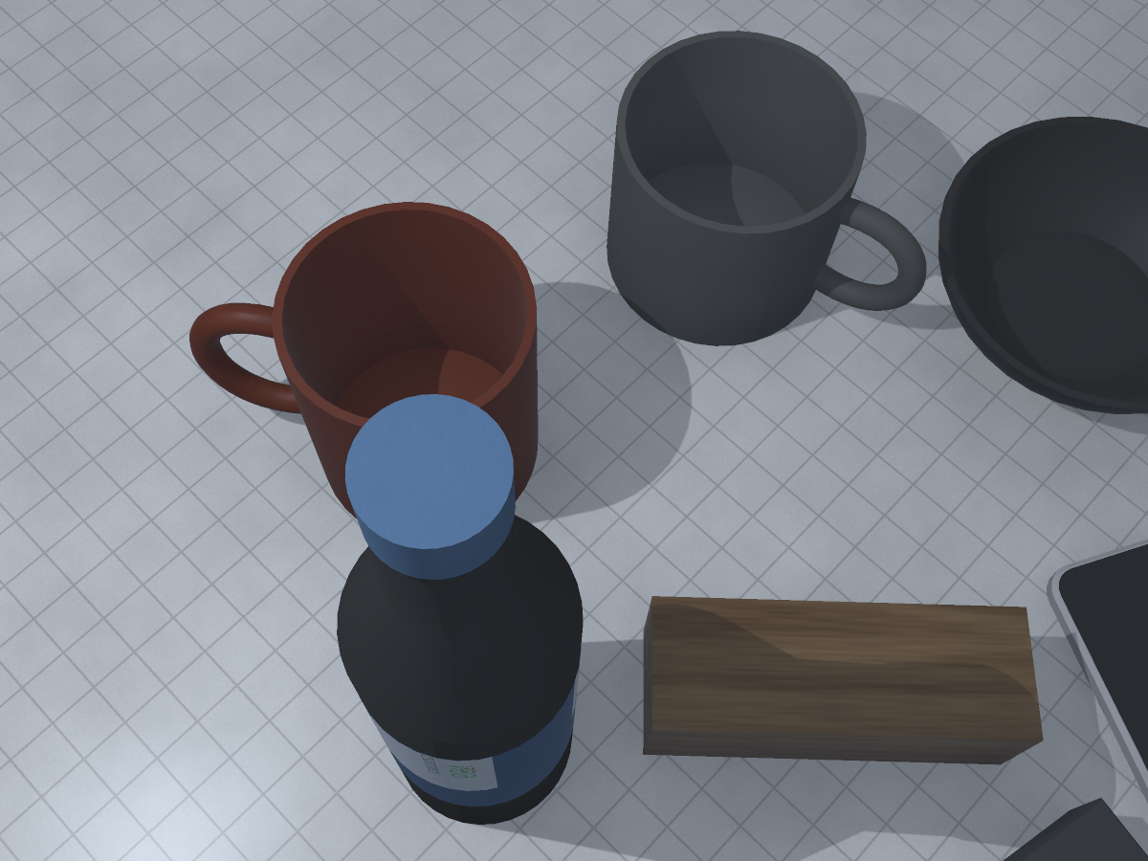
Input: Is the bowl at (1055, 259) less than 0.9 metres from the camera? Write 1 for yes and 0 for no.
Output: 1
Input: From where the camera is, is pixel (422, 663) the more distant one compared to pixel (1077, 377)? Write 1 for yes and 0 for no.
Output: 0
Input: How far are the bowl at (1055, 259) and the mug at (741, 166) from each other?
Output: 0.132 metres.
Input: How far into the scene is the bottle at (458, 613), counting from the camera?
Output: 0.259 metres.
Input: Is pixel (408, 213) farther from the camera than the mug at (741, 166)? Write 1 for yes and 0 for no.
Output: 0
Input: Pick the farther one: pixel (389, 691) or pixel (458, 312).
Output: Pixel (458, 312).
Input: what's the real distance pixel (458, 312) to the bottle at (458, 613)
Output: 0.224 metres.
